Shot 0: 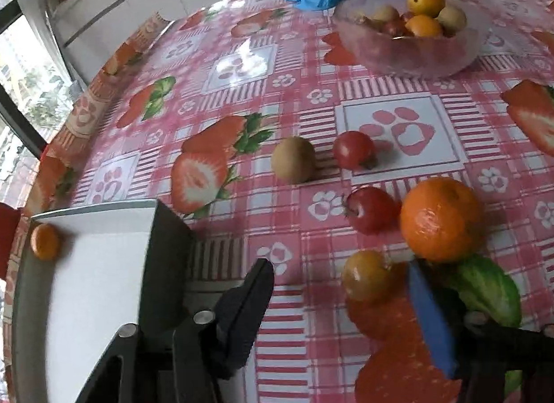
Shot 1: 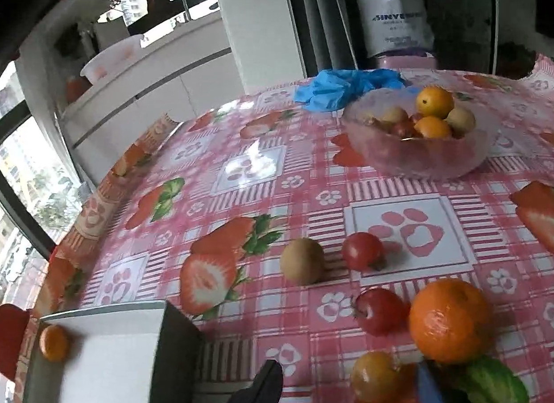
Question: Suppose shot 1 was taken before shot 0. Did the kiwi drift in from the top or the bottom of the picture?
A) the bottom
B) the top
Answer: A)

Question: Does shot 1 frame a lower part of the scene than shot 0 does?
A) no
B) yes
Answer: A)

